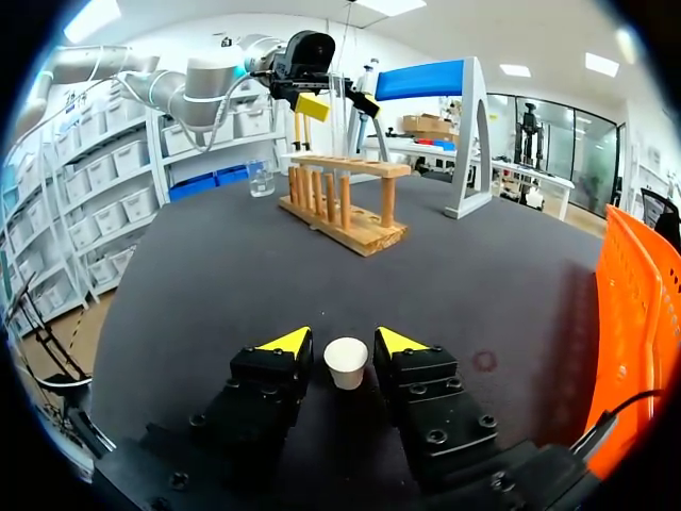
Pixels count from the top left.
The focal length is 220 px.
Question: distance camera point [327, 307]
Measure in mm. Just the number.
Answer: 165

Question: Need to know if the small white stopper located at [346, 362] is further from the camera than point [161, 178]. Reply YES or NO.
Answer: NO

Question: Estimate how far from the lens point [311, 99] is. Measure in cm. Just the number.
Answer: 20.6

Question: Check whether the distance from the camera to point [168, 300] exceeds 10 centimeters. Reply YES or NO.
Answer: YES

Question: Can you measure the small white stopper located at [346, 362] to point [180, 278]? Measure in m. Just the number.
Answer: 0.216

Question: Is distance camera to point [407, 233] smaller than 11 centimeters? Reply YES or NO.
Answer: NO

